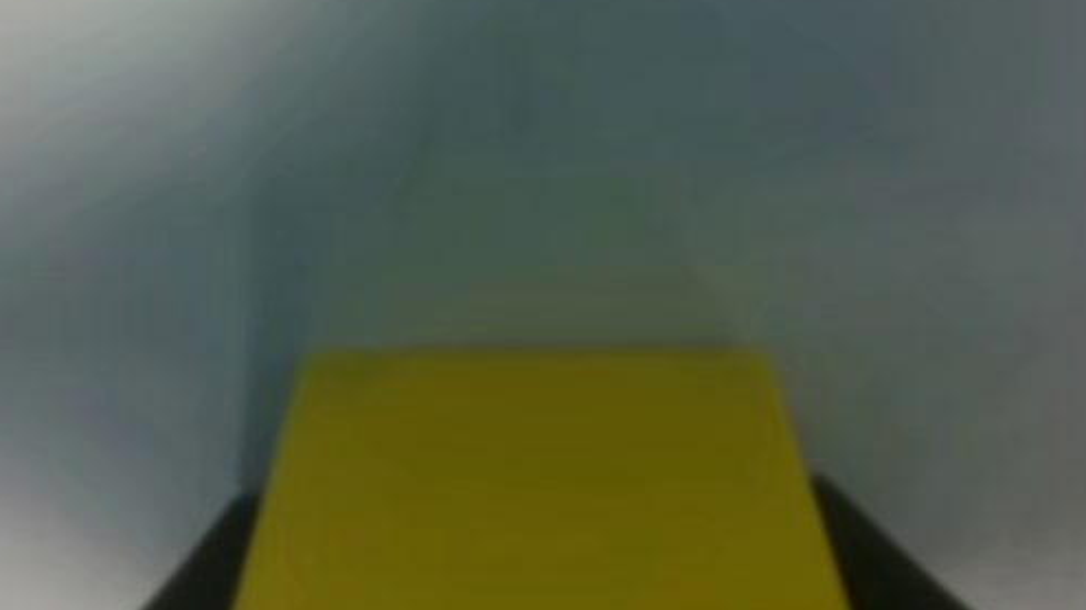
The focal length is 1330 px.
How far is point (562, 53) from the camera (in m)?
0.106
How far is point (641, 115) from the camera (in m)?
0.108
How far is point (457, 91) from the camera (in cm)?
10.7
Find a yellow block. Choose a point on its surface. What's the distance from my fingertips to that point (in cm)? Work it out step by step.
Where the fingertips would meet: at (501, 547), depth ≈ 12.0 cm
Yellow block: at (536, 545), depth ≈ 9.2 cm
Forward = object depth - fingertip depth = 9.2 - 12.0 = -2.8 cm
Right of the fingertips ≈ 0.2 cm
Down from the fingertips ≈ -0.7 cm
Distance = √(forward² + right² + down²) = √((-2.8)² + 0.2² + (-0.7)²) = 2.9 cm
